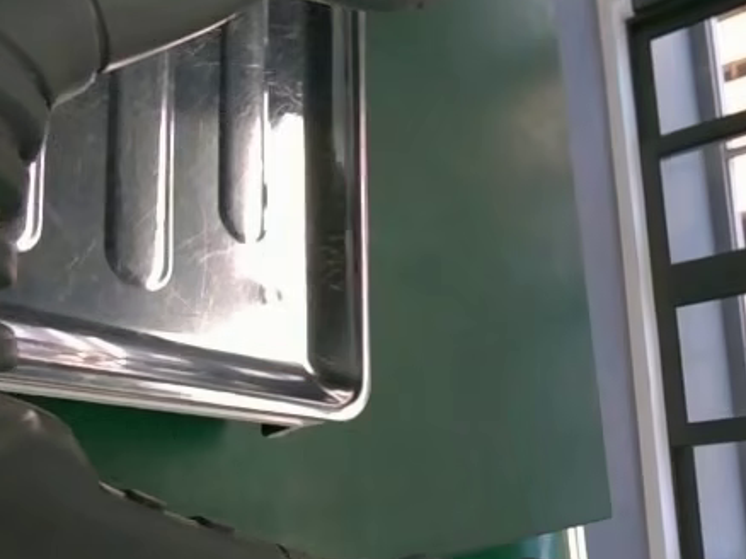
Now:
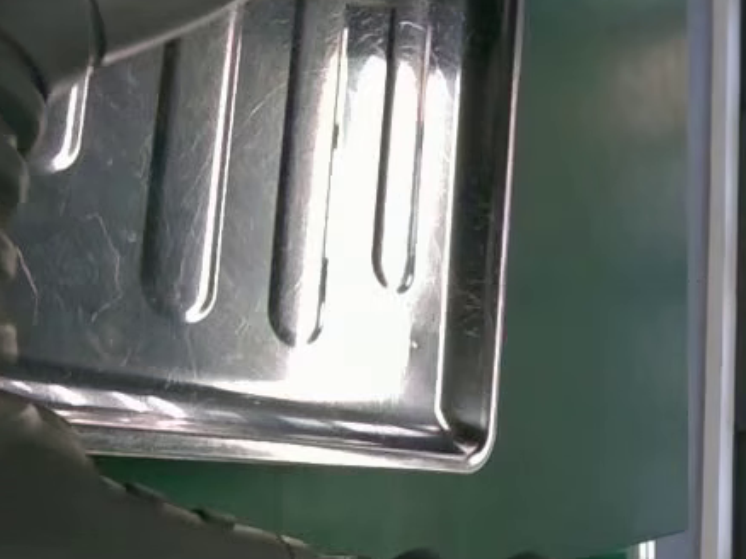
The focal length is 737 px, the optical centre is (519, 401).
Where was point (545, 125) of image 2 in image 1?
[420, 121]
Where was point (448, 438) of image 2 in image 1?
[314, 382]
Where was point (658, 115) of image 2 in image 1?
[538, 117]
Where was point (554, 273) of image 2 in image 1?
[443, 263]
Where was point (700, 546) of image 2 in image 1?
out of view
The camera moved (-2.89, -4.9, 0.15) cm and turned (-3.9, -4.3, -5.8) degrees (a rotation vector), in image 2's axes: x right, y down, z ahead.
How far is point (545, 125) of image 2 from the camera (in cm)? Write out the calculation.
In image 1: (420, 121)
Lens distortion: small
With the camera's turn undone = (420, 121) rotated by (3.9, 4.3, 5.8) degrees = (506, 58)
Disparity in y = 58 - 125 = -67 px
Pixels from centre = 58 - 401 = -343 px
Depth = (focal length × move down - pixels from centre × move ahead) / disparity = (737 × (-4.9) - (-343) × 0.15) / (-67) = (-3611.3 - (-51.45)) / (-67) = -3559.85 / (-67) = 53.1 cm
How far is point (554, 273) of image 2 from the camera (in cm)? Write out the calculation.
In image 1: (443, 263)
Lens distortion: small
With the camera's turn undone = (443, 263) rotated by (3.9, 4.3, 5.8) degrees = (515, 207)
Disparity in y = 207 - 273 = -66 px
Pixels from centre = 207 - 401 = -194 px
Depth = (focal length × move down - pixels from centre × move ahead) / disparity = (737 × (-4.9) - (-194) × 0.15) / (-66) = (-3611.3 - (-29.1)) / (-66) = -3582.2 / (-66) = 54.3 cm
